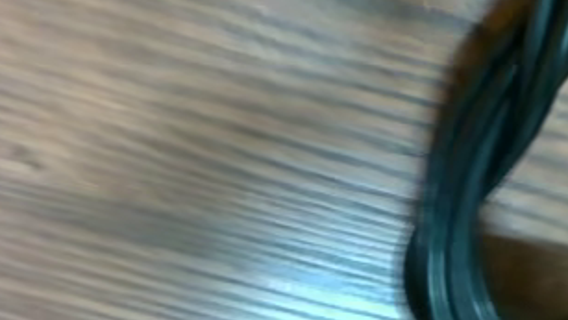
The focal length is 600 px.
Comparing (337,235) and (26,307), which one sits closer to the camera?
(337,235)

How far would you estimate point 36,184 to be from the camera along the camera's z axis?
15.5 centimetres

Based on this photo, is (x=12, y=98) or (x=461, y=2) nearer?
(x=461, y=2)

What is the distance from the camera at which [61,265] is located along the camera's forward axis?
16.1 cm

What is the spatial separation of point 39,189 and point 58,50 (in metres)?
0.03

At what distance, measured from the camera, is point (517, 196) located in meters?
0.13

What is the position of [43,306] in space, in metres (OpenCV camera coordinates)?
(-0.060, 0.037, 0.166)

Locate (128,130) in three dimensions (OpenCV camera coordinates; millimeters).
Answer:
(-34, -7, 145)

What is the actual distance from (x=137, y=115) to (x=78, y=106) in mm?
14

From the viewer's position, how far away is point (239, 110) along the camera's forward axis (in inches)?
5.43

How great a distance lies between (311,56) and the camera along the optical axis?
0.13 metres

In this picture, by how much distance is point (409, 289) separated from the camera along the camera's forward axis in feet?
0.46

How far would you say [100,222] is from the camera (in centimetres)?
15.5

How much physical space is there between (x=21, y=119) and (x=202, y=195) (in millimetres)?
44

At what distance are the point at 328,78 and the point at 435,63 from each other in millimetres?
23

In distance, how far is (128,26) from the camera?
13.8 cm

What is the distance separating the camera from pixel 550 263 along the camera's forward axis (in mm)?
132

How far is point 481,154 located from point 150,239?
0.08 metres

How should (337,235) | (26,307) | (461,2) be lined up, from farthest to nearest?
1. (26,307)
2. (337,235)
3. (461,2)

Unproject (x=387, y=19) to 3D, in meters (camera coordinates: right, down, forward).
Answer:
(0.022, -0.029, 0.124)

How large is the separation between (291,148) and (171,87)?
3.0 centimetres

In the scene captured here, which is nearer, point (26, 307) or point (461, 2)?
point (461, 2)

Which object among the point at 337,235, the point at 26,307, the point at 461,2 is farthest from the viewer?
the point at 26,307
